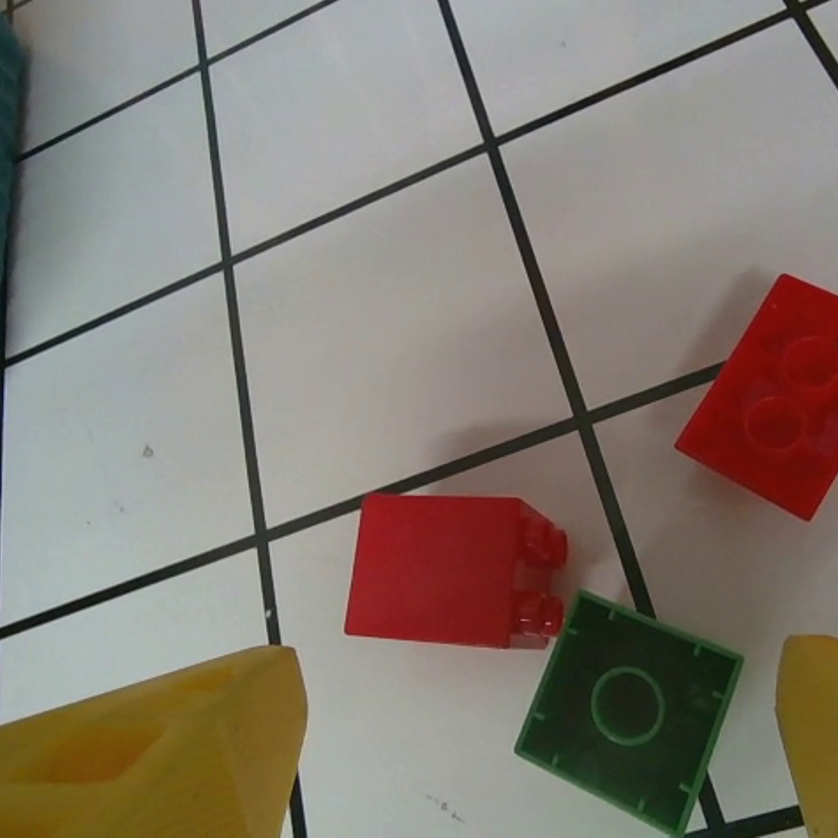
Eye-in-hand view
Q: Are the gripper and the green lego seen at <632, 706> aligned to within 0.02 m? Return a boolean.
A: False
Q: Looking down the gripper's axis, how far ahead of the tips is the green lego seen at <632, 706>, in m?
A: 0.021 m
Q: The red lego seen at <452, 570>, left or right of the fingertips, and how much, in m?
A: 0.017 m left
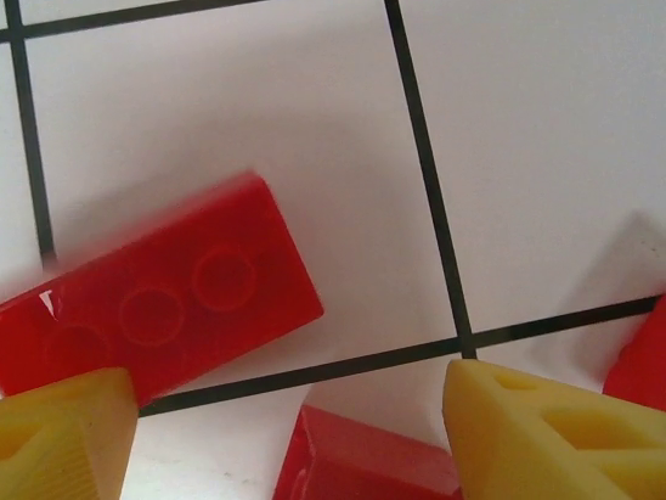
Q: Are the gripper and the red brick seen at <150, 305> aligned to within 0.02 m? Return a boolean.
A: False
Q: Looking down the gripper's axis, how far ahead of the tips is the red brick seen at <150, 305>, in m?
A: 0.010 m
